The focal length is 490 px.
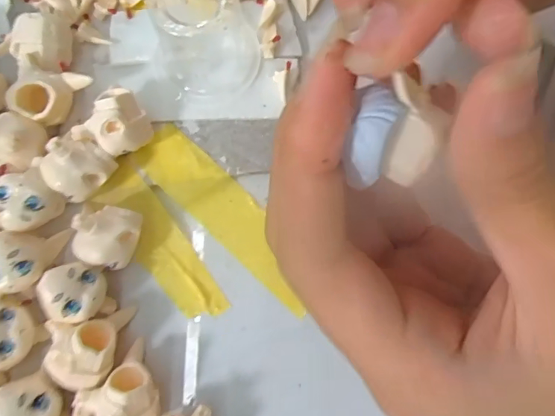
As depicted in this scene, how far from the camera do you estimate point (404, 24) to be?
0.089 meters

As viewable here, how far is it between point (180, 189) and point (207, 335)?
0.050 metres

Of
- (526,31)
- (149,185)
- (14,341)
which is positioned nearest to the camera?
(526,31)

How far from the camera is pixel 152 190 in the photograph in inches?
6.68

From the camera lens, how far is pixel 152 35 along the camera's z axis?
0.180 m

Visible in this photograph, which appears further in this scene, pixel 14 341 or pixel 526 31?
pixel 14 341

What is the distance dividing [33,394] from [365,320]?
10.4 centimetres

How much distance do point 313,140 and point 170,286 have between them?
0.302 ft

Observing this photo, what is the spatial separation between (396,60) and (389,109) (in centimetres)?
1.1

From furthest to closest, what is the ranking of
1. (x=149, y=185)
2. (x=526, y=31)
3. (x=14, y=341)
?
(x=149, y=185) > (x=14, y=341) > (x=526, y=31)

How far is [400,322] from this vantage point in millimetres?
101

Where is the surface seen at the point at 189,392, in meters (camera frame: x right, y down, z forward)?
(-0.029, 0.060, 0.158)

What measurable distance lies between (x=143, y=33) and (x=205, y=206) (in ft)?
0.228

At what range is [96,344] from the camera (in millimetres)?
147

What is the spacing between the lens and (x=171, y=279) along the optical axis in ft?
0.546

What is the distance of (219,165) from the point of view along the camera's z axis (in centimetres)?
17.1

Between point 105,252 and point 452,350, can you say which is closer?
point 452,350

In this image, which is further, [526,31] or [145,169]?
[145,169]

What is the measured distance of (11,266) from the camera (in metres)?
0.150

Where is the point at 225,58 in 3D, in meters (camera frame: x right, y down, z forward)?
(-0.019, -0.055, 0.179)

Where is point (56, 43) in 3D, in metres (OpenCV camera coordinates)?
(-0.077, -0.057, 0.169)

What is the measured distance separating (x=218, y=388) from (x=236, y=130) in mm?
88

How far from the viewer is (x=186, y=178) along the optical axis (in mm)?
170
